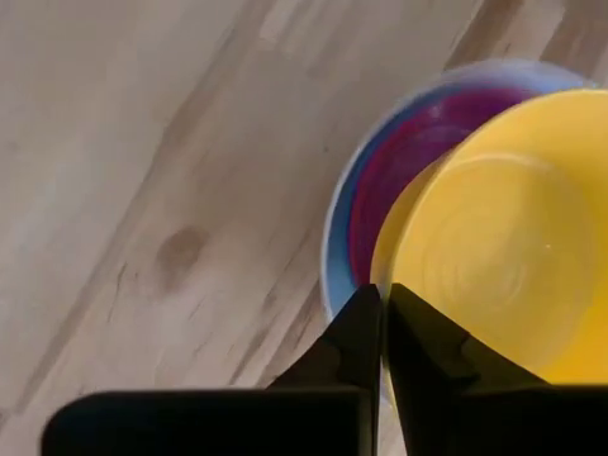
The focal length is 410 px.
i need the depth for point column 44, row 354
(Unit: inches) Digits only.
8
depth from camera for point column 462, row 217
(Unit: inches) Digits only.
5
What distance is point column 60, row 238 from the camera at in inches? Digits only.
8
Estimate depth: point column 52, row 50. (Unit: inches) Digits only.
8
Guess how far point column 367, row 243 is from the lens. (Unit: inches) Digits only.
7
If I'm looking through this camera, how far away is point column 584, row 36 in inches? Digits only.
9
